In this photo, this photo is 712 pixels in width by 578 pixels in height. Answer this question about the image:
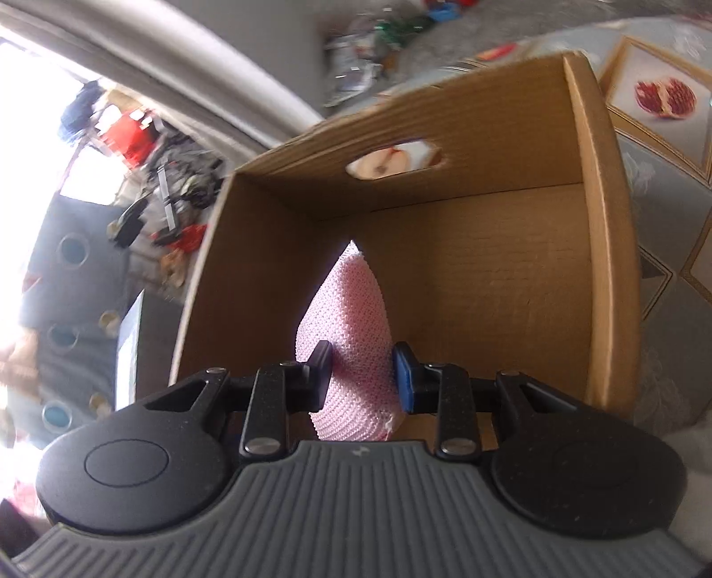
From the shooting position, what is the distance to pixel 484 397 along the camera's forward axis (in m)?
0.084

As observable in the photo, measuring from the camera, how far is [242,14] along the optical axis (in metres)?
1.042

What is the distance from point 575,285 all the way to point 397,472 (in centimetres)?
20.7

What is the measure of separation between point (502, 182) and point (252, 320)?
0.800 feet

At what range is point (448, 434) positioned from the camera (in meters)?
0.062

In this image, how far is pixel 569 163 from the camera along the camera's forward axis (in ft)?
0.643

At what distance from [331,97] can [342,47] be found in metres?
0.274

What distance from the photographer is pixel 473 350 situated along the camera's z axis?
23.2 cm

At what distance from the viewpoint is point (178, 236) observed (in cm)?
153.2

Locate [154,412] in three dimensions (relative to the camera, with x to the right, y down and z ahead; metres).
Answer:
(-0.048, 0.032, 0.061)

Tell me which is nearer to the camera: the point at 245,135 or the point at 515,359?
the point at 515,359

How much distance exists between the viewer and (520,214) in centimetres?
23.9

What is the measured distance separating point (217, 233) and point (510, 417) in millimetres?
269

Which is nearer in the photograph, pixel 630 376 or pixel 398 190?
pixel 630 376

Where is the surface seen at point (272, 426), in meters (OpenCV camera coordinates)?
(-0.019, 0.033, 0.064)

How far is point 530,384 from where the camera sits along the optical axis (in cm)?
7.9

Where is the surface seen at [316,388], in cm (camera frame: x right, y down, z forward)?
(-1.3, 3.4, 9.4)

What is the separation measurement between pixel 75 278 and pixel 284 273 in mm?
2266

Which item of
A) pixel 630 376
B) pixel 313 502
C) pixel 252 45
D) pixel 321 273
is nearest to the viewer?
pixel 313 502

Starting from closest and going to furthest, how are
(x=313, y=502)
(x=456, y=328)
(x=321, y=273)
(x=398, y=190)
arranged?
1. (x=313, y=502)
2. (x=456, y=328)
3. (x=398, y=190)
4. (x=321, y=273)

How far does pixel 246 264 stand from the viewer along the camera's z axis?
0.292 meters

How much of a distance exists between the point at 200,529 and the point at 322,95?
5.435 feet

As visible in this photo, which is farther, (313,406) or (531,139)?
(531,139)
